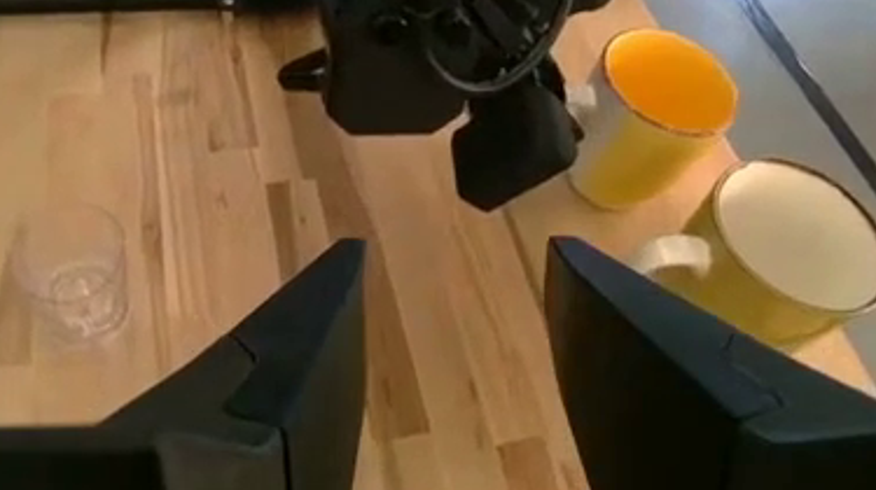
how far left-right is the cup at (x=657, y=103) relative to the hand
Something like 14.8 cm to the right.

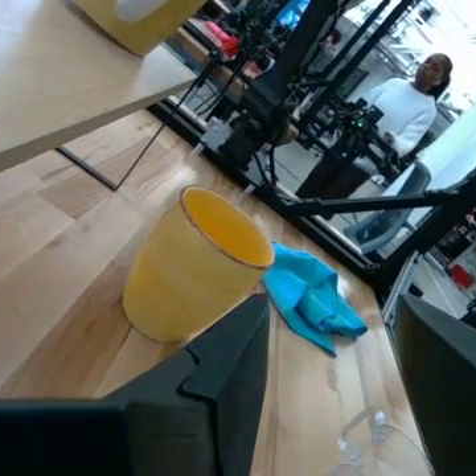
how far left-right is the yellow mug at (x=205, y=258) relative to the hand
Something like 7.6 cm to the left.

